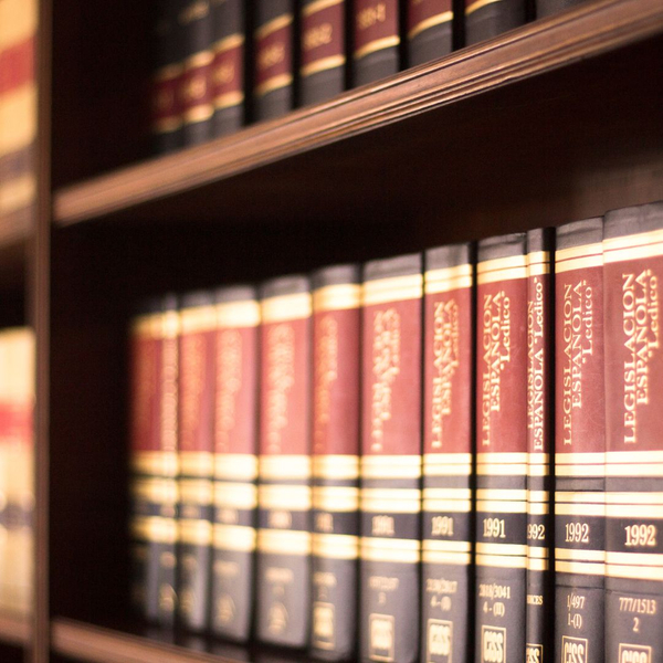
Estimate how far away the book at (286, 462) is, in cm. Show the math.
Endpoints: (283, 277), (283, 647)
Physical span ≈ 23.5 cm
Apparent span = 647 - 277 = 370 px
Focal length ≈ 1820 px
Depth = focal length · physical span / apparent span = 1820 · 23.5 / 370 = 115.6 cm
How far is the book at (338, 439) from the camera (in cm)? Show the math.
Endpoints: (336, 267), (333, 660)
Physical span ≈ 24.3 cm
Apparent span = √((336 - 333)² + (660 - 267)²) = 393 px
Depth = focal length · physical span / apparent span = 1820 · 24.3 / 393 = 112.5 cm
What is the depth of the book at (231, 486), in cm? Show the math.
Endpoints: (238, 285), (231, 640)
Physical span ≈ 23.2 cm
Apparent span = √((238 - 231)² + (640 - 285)²) = 355 px
Depth = focal length · physical span / apparent span = 1820 · 23.2 / 355 = 118.9 cm
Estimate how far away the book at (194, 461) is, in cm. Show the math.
Endpoints: (196, 292), (196, 632)
Physical span ≈ 22.9 cm
Apparent span = 632 - 292 = 340 px
Depth = focal length · physical span / apparent span = 1820 · 22.9 / 340 = 122.6 cm
